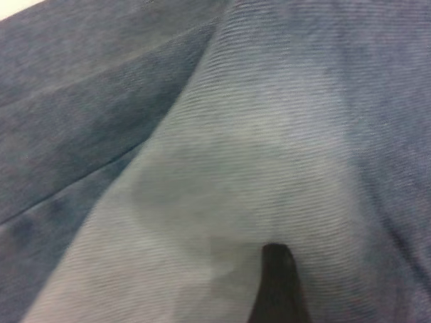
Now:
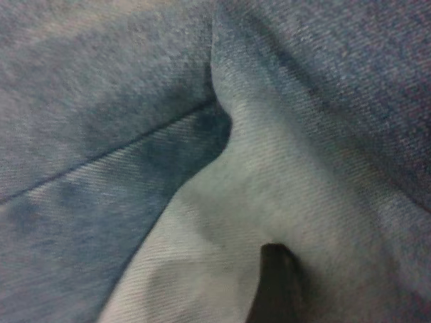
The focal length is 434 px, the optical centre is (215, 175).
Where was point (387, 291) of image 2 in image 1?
out of view
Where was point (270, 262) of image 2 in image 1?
on the gripper
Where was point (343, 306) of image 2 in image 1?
out of view
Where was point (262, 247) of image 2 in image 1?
on the gripper
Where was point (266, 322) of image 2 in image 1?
on the gripper
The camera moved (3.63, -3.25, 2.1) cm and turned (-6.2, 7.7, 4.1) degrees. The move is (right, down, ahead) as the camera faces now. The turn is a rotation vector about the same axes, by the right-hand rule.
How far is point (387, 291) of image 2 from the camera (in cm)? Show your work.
In image 1: out of view, so can't triangulate
Depth by eye ≈ 11.3 cm
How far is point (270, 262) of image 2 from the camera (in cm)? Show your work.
In image 1: it moves with the camera, so can't triangulate
Depth by eye ≈ 11.2 cm
